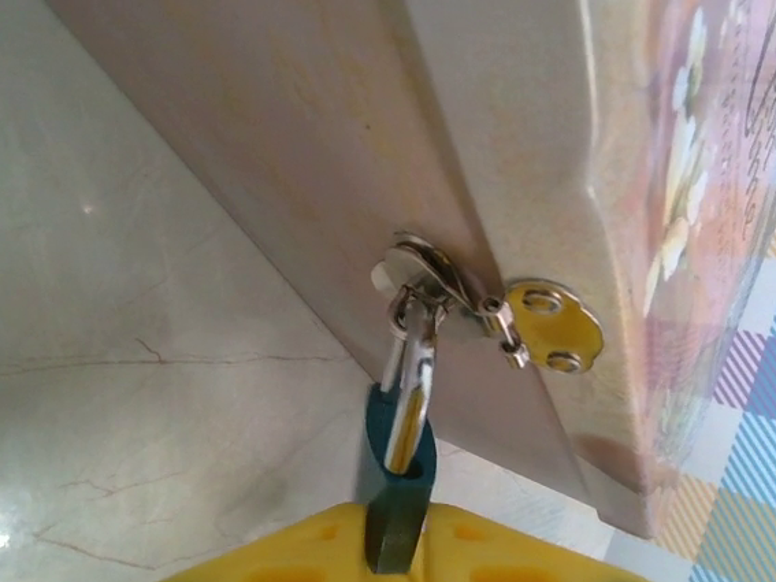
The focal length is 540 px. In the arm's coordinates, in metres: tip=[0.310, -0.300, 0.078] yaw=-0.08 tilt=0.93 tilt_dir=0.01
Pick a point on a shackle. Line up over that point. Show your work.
Shackle: pixel (411, 397)
Spot straight below the gripper: (396, 533)
Gap right in the image ≈ -0.001 m
Gap up in the image ≈ 0.028 m
Image right, in the arm's axes = (cos(yaw), sin(yaw)) = (cos(-0.08), sin(-0.08)) = (0.997, -0.080)
Image up, in the arm's axes = (-sin(yaw), cos(yaw)) = (0.080, 0.997)
Move = gap right · image right + gap up · image up = -0.001 · (0.997, -0.080) + 0.028 · (0.080, 0.997) = (0.001, 0.028) m
New position = tip + move = (0.310, -0.300) + (0.001, 0.028) = (0.311, -0.272) m
Distance to move = √(0.001² + 0.028²) = 0.028 m
Lined up to begin with (within 0.02 m)? 0.028 ≥ 0.02, so no
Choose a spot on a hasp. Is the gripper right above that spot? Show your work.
Hasp: pixel (420, 266)
Spot straight below the gripper: (396, 533)
Gap right in the image ≈ 0.002 m
Gap up in the image ≈ 0.047 m
Image right, in the arm's axes = (cos(yaw), sin(yaw)) = (cos(-0.08), sin(-0.08)) = (0.997, -0.080)
Image up, in the arm's axes = (-sin(yaw), cos(yaw)) = (0.080, 0.997)
Move = gap right · image right + gap up · image up = 0.002 · (0.997, -0.080) + 0.047 · (0.080, 0.997) = (0.006, 0.047) m
New position = tip + move = (0.310, -0.300) + (0.006, 0.047) = (0.316, -0.253) m
Distance to move = √(0.006² + 0.047²) = 0.047 m
Lined up (within 0.02 m)? 0.047 ≥ 0.02, so no
